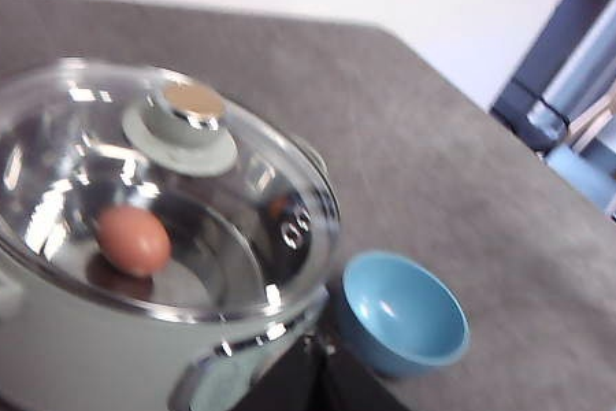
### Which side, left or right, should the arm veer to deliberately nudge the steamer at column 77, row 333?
Left

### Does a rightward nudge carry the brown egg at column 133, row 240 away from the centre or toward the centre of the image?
Toward the centre

